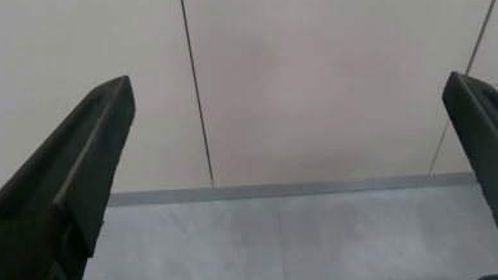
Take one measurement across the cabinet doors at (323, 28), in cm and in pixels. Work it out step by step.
Actual size ~ 38.7 cm
Edges: (191, 28), (479, 28)
Size in the image = 479 - 191 = 288 px
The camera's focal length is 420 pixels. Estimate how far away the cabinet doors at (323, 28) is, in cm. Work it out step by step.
Distance = focal length * actual size / size in the image = 420 * 38.7 / 288 = 56.4 cm
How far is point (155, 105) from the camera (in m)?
0.644
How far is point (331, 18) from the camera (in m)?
0.548
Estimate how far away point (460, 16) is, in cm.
55.3
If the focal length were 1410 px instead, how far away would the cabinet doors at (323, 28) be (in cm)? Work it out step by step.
Distance = focal length * actual size / size in the image = 1410 * 38.7 / 288 = 189.5 cm
